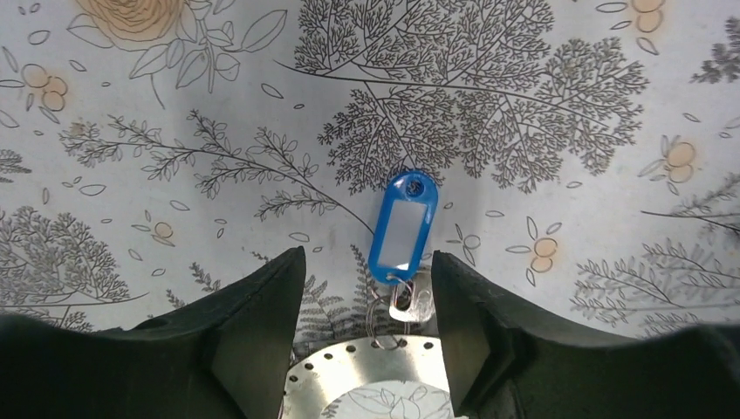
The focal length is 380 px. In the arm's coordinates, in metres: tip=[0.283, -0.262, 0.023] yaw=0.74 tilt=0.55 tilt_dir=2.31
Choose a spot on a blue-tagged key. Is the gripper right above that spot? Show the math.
Blue-tagged key: pixel (402, 225)
Where the gripper would land: (366, 250)
Gap right in the picture ≈ 0.014 m
Gap up in the picture ≈ 0.011 m
Picture right, in the arm's axes = (cos(yaw), sin(yaw)) = (cos(0.74), sin(0.74)) = (0.738, 0.674)
Picture up, in the arm's axes = (-sin(yaw), cos(yaw)) = (-0.674, 0.738)
Move = gap right · picture right + gap up · picture up = 0.014 · (0.738, 0.674) + 0.011 · (-0.674, 0.738) = (0.003, 0.018) m
New position = tip + move = (0.283, -0.262) + (0.003, 0.018) = (0.286, -0.244) m
Distance to move = √(0.003² + 0.018²) = 0.018 m
Lined up (within 0.02 m)? 0.018 < 0.02, so yes
